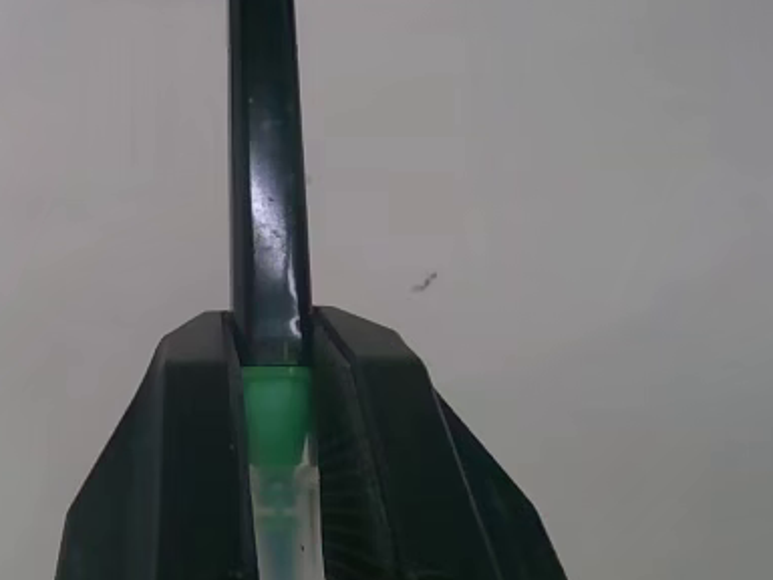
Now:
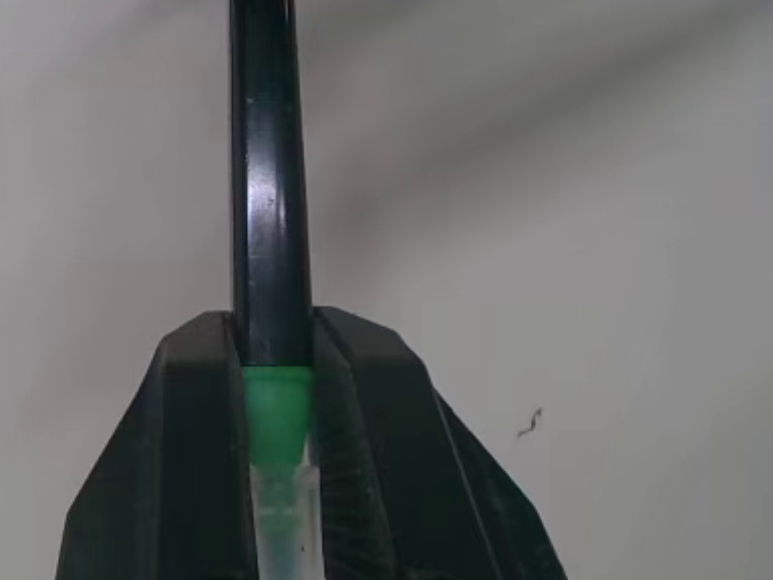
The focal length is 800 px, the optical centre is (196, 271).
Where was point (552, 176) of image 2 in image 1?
[493, 120]
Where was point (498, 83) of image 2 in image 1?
[473, 37]
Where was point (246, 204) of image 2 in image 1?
moved
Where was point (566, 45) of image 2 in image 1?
[535, 21]
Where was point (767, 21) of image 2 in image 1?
[690, 43]
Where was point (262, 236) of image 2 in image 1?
moved
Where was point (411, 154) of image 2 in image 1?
[387, 74]
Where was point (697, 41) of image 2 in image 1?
[635, 44]
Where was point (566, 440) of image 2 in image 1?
[443, 320]
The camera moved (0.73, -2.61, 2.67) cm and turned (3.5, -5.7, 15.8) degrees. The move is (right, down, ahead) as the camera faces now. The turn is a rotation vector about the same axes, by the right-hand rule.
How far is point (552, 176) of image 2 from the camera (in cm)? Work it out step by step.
Match in image 1: (493, 120)
Lens distortion: small
With the camera's turn undone = (493, 120) rotated by (-3.5, 5.7, -15.8) degrees = (534, 77)
Disparity in y = 77 - 176 = -99 px
Pixels from centre = 77 - 271 = -194 px
Depth = (focal length * move down - pixels from centre * move ahead) / disparity = (800 * (-2.61) - (-194) * 2.67) / (-99) = (-2088 - (-517.98)) / (-99) = -1570.02 / (-99) = 15.9 cm
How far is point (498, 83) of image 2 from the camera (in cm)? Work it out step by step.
Match in image 1: (473, 37)
Lens distortion: small
With the camera's turn undone = (473, 37) rotated by (-3.5, 5.7, -15.8) degrees = (488, 3)
Disparity in y = 3 - 83 = -80 px
Pixels from centre = 3 - 271 = -268 px
Depth = (focal length * move down - pixels from centre * move ahead) / disparity = (800 * (-2.61) - (-268) * 2.67) / (-80) = (-2088 - (-715.56)) / (-80) = -1372.44 / (-80) = 17.2 cm
